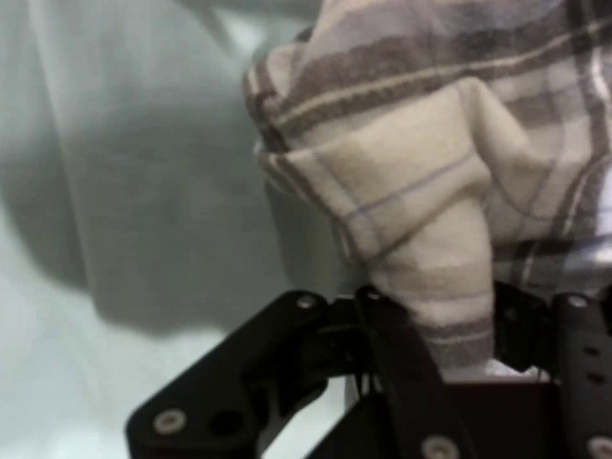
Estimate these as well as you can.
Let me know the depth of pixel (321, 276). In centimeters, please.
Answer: 18.8 cm.
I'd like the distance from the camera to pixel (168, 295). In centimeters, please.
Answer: 20.4 cm.
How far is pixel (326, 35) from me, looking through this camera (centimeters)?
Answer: 12.1 cm.
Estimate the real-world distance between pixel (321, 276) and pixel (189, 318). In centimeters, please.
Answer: 6.3 cm.
